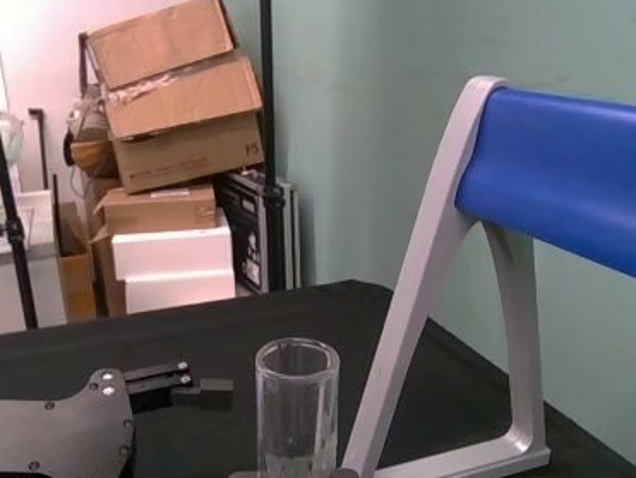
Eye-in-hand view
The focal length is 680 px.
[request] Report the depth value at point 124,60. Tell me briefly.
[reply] I'd say 1.69 metres.
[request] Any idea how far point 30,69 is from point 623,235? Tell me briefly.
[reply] roughly 2.51 metres
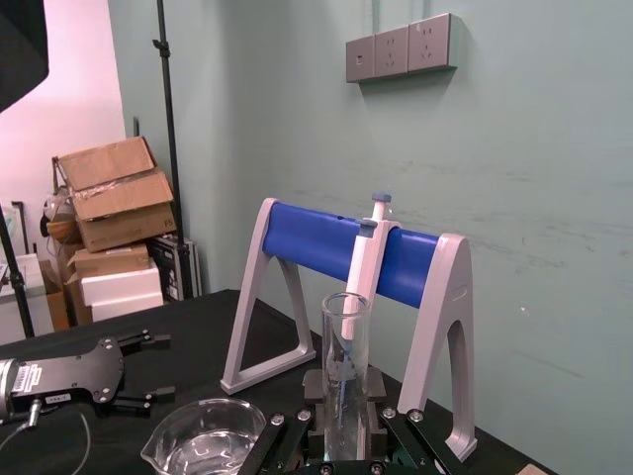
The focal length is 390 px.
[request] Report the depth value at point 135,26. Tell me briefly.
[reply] I'd say 2.02 metres.
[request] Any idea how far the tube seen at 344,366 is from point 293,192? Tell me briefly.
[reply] roughly 1.05 metres
